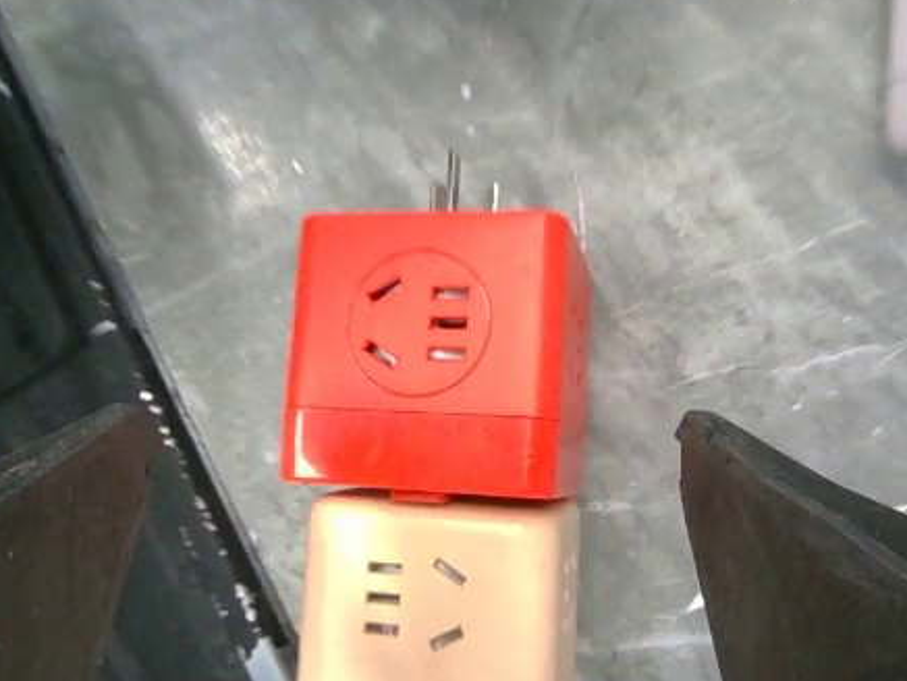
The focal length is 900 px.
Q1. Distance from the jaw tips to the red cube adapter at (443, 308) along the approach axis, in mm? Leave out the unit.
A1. 40

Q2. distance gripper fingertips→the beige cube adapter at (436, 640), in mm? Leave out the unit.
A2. 62

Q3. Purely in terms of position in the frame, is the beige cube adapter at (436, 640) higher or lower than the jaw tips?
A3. lower

